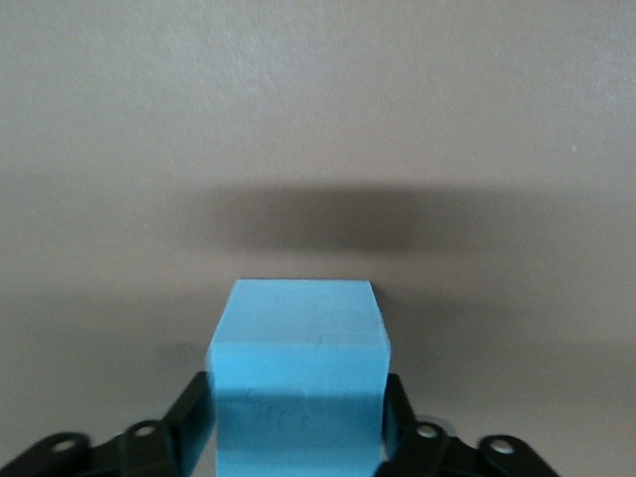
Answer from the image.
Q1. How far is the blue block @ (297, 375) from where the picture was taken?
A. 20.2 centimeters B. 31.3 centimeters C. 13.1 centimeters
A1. C.

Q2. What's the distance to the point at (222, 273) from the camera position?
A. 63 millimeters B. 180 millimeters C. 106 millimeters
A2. B.

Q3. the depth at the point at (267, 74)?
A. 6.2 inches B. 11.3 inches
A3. A.

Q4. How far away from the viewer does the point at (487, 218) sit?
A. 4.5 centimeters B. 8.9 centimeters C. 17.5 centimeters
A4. C.

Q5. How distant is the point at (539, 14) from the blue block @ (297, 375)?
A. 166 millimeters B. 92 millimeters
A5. A.

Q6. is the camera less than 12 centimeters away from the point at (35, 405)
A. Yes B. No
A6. B.

